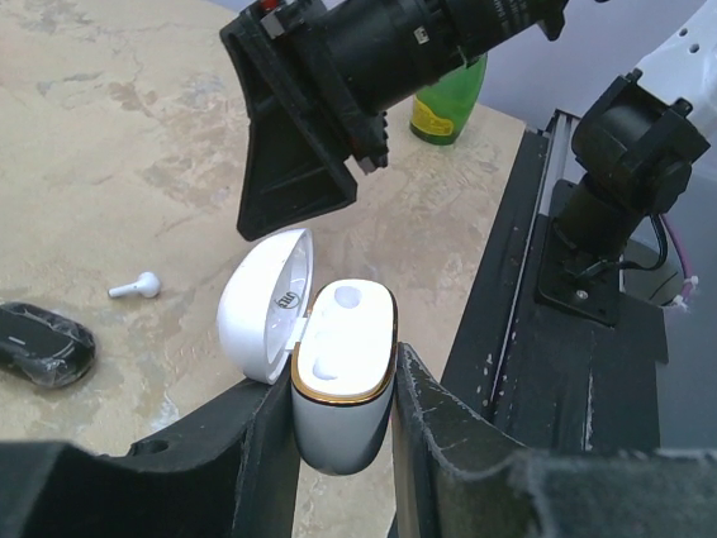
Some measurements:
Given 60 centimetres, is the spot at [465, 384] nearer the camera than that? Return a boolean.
True
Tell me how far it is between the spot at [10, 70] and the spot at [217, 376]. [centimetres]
41.5 centimetres
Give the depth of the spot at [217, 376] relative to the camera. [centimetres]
30.6 centimetres
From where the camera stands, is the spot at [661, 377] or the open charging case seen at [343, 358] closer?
The open charging case seen at [343, 358]
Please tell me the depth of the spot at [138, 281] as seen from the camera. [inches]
13.0 inches
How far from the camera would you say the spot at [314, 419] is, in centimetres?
10.2 centimetres
